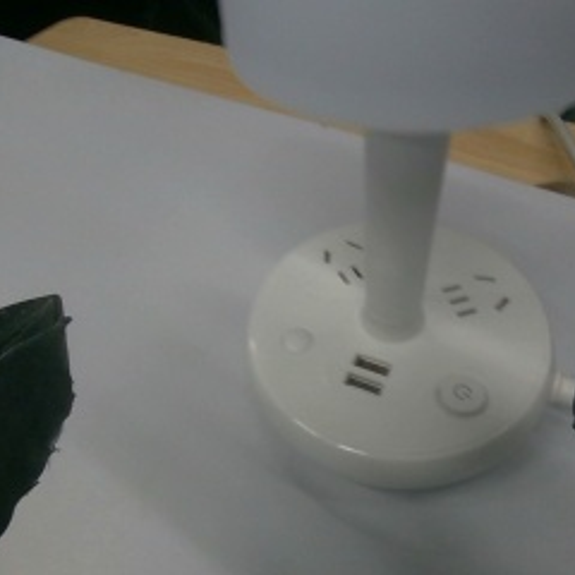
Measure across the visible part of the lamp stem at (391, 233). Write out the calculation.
Actual size ≈ 2.0 cm
Edges: (366, 230), (430, 239)
Size in pixels = √((430 − 366)² + (239 − 230)²) = 65 px
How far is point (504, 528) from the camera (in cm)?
17.7
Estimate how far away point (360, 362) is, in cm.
19.3
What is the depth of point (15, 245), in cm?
30.7
